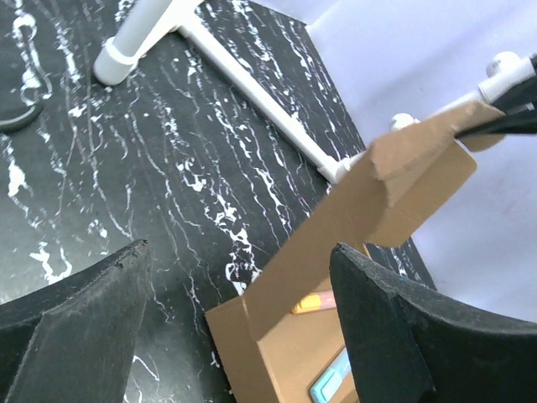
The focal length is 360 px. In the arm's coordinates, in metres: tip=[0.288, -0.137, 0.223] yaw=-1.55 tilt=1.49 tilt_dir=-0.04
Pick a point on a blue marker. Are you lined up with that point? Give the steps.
Blue marker: pixel (326, 385)
Going straight down, the gripper lands at: (70, 340)
Gap right in the image ~ 0.294 m
Gap up in the image ~ -0.008 m
Image right, in the arm's axes = (cos(yaw), sin(yaw)) = (cos(-1.55), sin(-1.55)) = (0.021, -1.000)
Image up, in the arm's axes = (-sin(yaw), cos(yaw)) = (1.000, 0.021)
Move = gap right * image right + gap up * image up = 0.294 * (0.021, -1.000) + (-0.008) * (1.000, 0.021) = (-0.002, -0.294) m
Target = tip + move = (0.288, -0.137) + (-0.002, -0.294) = (0.286, -0.431) m
Distance to move = sqrt((-0.002)**2 + (-0.294)**2) = 0.294 m
Lined up (within 0.02 m)? 0.294 >= 0.02, so no
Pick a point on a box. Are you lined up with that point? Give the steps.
Box: pixel (277, 346)
Going straight down, the gripper lands at: (70, 340)
Gap right in the image ~ 0.226 m
Gap up in the image ~ 0.028 m
Image right, in the arm's axes = (cos(yaw), sin(yaw)) = (cos(-1.55), sin(-1.55)) = (0.021, -1.000)
Image up, in the arm's axes = (-sin(yaw), cos(yaw)) = (1.000, 0.021)
Move = gap right * image right + gap up * image up = 0.226 * (0.021, -1.000) + 0.028 * (1.000, 0.021) = (0.033, -0.225) m
Target = tip + move = (0.288, -0.137) + (0.033, -0.225) = (0.321, -0.362) m
Distance to move = sqrt(0.033**2 + (-0.225)**2) = 0.227 m
Lined up (within 0.02 m)? 0.227 >= 0.02, so no
